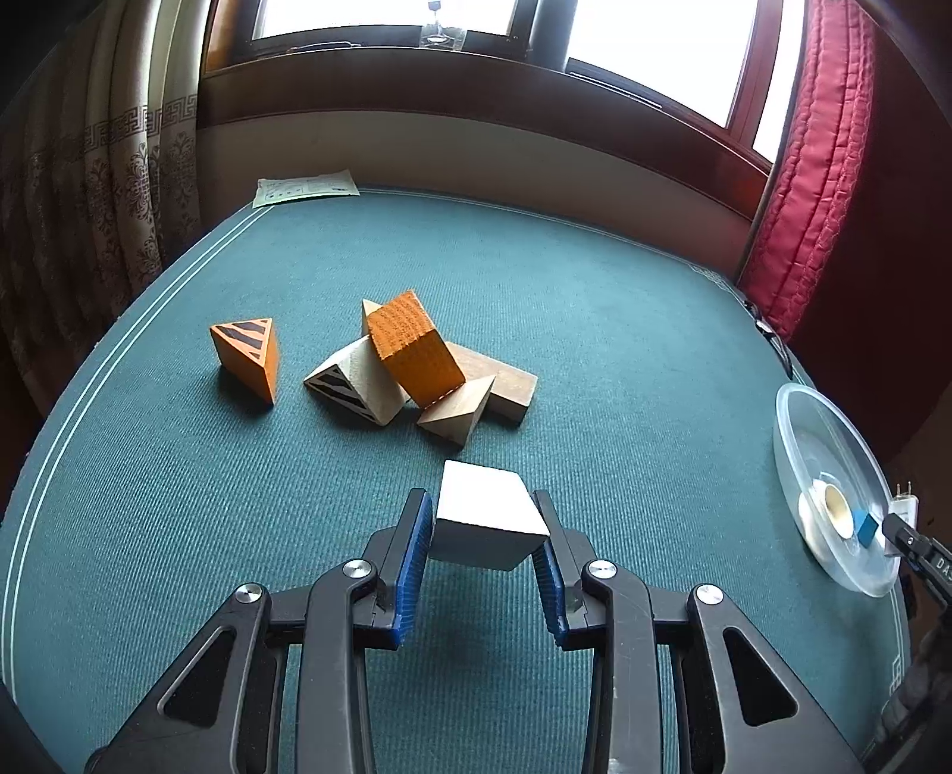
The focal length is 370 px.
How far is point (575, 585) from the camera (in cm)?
7.5
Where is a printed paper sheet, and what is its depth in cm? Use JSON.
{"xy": [305, 186], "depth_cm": 40.7}
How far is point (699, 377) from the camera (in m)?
0.282
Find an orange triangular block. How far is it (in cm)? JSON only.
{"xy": [250, 356], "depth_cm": 15.9}
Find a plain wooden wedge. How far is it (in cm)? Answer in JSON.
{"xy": [456, 417], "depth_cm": 17.4}
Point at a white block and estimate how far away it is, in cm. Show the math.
Position in the image: (485, 506)
Opposite edges: (437, 509), (548, 528)
Size in pixels = √((548 - 437)² + (528 - 509)²) = 113 px
Physical size ≈ 3.2 cm
Depth = focal length · physical size / size in pixels = 370 · 3.2 / 113 = 10.5 cm
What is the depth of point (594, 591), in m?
0.074
